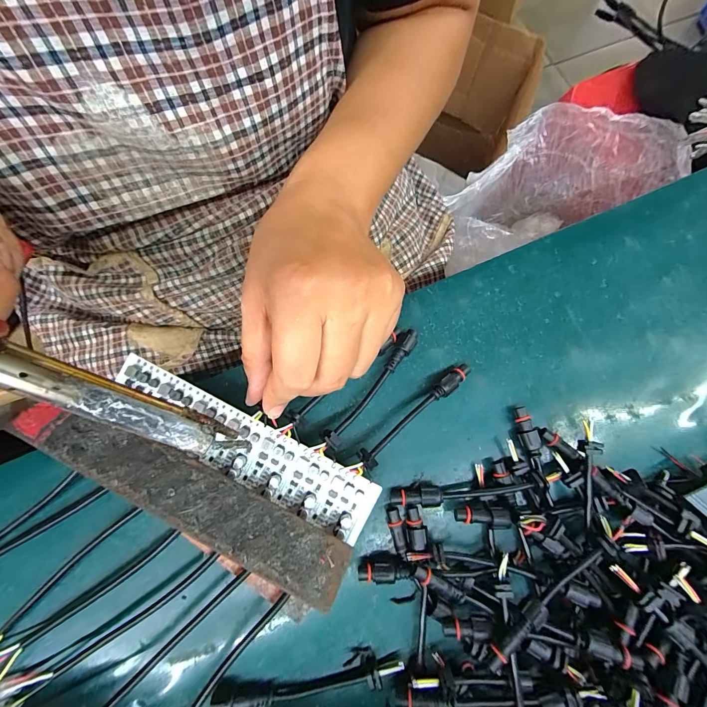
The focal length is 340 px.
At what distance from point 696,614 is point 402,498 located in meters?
0.161

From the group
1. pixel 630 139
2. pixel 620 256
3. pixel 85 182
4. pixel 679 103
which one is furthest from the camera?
pixel 679 103

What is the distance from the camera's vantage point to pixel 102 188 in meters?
0.194

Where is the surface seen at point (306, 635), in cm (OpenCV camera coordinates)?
(-2.8, 17.0, 20.4)

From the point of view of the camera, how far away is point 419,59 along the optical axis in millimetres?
223

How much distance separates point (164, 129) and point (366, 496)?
0.737ft

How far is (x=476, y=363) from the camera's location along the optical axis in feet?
0.784

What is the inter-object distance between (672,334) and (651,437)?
78 millimetres

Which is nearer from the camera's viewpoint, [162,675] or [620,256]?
[162,675]

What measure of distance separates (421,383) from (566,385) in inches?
4.04

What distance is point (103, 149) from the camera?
17.7cm

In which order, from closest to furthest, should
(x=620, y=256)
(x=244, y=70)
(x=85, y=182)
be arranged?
1. (x=244, y=70)
2. (x=85, y=182)
3. (x=620, y=256)

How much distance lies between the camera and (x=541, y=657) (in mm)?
189

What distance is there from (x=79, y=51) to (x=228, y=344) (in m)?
0.222

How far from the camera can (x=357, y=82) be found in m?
0.218

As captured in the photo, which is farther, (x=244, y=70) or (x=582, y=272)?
(x=582, y=272)

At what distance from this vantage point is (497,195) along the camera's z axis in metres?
0.623

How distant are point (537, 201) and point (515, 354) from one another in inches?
19.85

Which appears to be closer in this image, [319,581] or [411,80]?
[319,581]

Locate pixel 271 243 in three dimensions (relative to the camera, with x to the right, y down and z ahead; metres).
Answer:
(-0.039, -0.053, 0.162)

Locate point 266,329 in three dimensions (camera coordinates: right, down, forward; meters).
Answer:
(-0.047, -0.013, 0.182)

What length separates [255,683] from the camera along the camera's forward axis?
198 mm

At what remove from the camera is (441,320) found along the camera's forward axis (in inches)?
9.61
